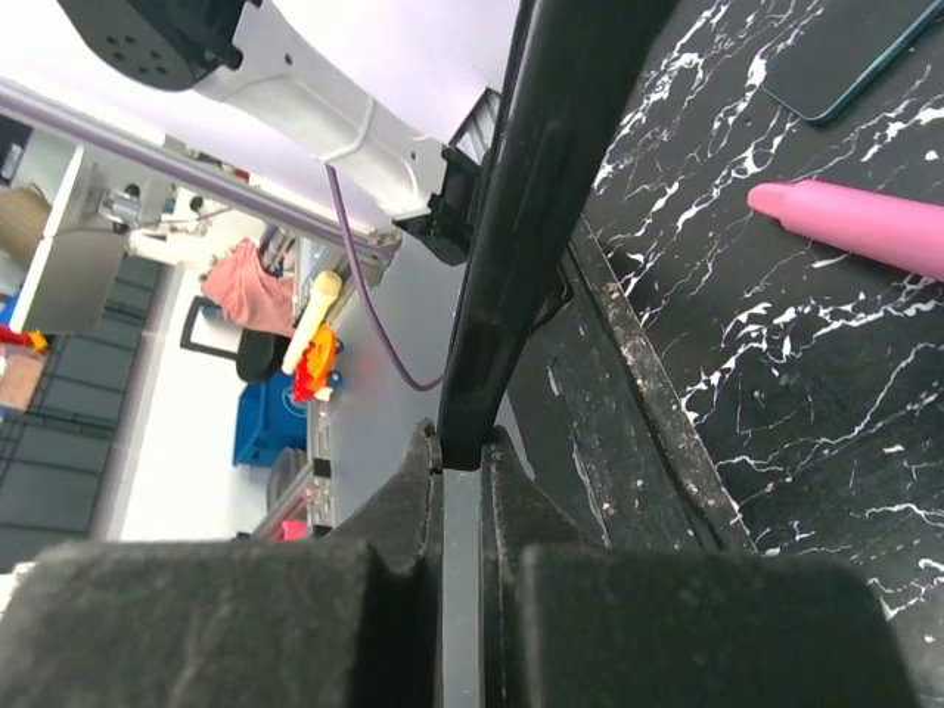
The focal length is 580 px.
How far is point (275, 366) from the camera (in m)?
1.801
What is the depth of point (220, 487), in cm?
249.3
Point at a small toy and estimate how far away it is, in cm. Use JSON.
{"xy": [316, 379], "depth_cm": 89.4}
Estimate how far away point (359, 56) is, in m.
0.720
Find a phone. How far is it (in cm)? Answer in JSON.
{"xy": [850, 43], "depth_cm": 36.6}
